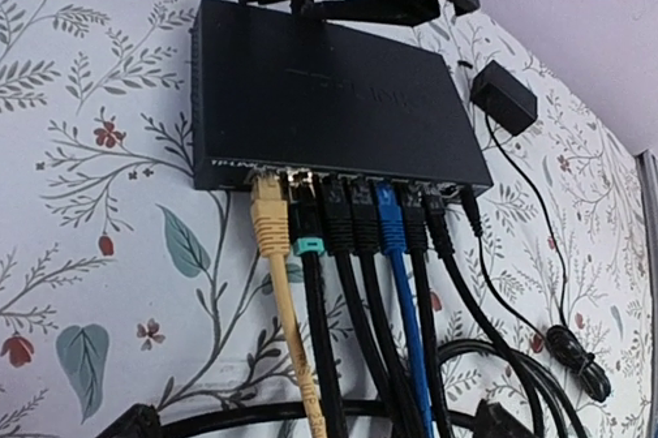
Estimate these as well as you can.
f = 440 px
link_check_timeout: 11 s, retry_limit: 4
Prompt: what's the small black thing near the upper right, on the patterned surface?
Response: a power adapter

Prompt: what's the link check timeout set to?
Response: The link check timeout is set to 11 s.

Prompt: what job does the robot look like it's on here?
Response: working with network cabling

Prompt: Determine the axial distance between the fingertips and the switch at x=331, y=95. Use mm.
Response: Around 148 millimeters forward.

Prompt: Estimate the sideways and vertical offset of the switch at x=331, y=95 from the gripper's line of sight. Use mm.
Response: 7 millimeters to the right and 45 millimeters up, roughly.

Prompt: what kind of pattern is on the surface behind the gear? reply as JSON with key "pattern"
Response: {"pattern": "floral with leaves and branches"}

